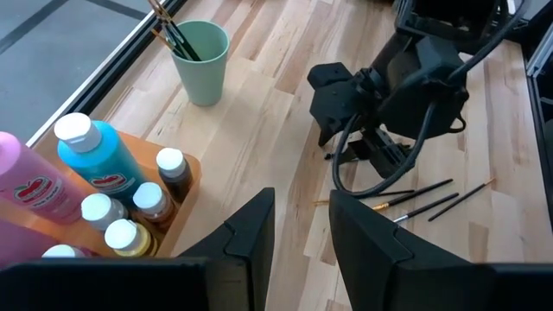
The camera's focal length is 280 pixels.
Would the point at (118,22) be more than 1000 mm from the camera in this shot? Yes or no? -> Yes
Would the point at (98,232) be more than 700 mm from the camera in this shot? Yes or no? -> No
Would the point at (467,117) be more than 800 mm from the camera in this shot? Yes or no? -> No
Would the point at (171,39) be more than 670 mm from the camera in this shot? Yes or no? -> No
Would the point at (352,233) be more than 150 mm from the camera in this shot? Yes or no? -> No
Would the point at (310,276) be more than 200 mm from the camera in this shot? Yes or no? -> Yes
